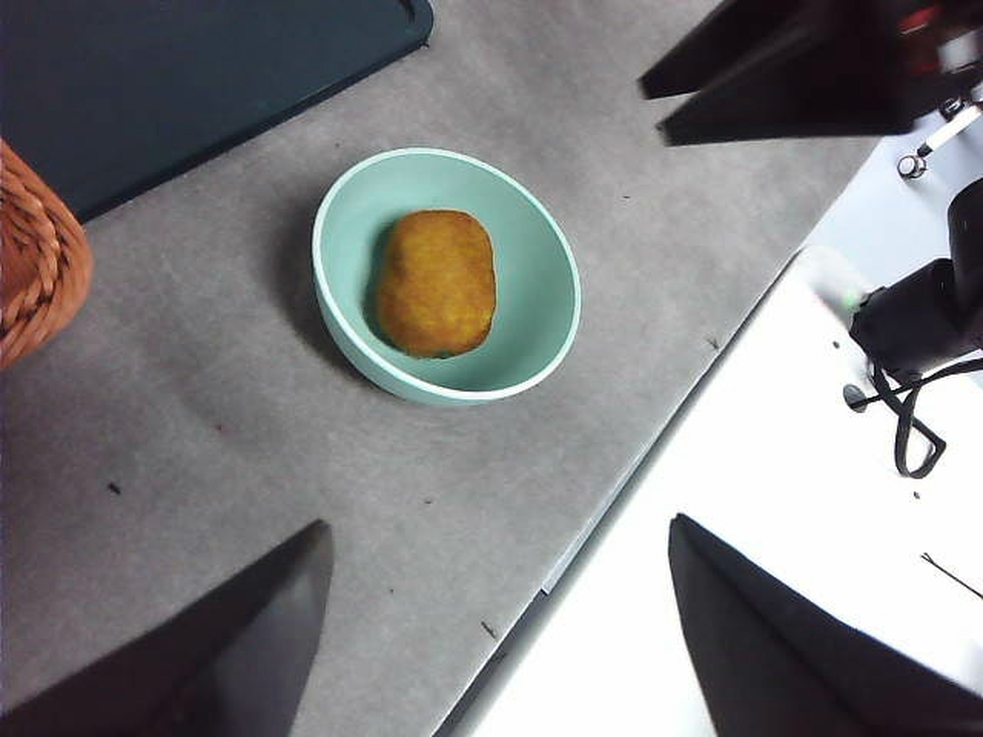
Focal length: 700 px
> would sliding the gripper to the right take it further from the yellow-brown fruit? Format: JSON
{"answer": true}
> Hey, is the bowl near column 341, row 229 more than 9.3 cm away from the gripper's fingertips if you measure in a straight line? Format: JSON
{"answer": true}
